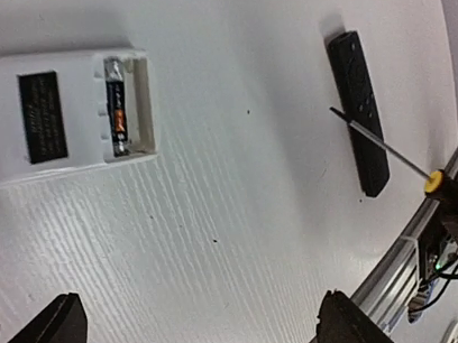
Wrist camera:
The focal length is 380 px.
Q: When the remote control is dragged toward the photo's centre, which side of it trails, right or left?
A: right
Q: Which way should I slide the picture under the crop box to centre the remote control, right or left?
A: left
